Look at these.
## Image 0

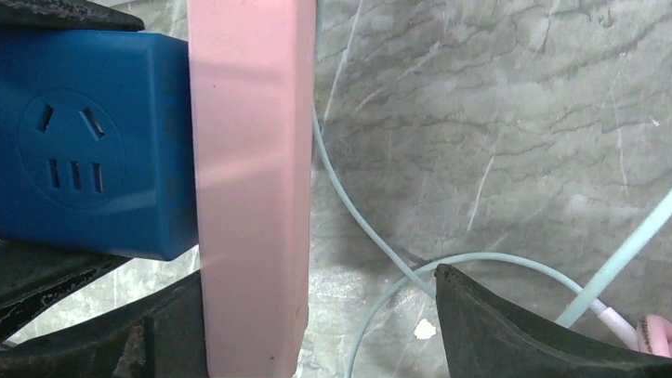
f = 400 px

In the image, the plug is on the left.
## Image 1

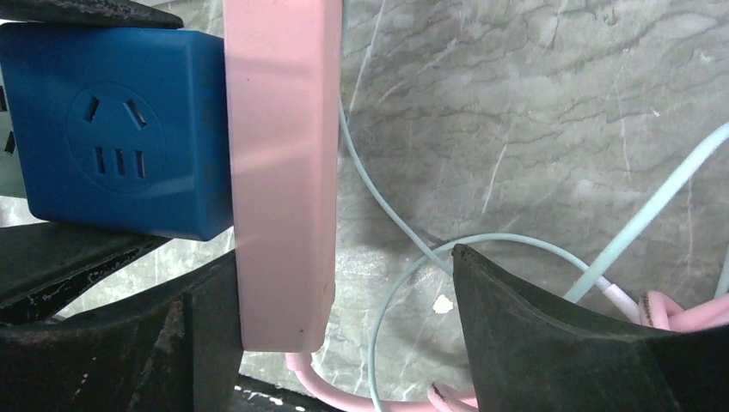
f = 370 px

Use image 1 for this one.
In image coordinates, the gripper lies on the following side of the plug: right.
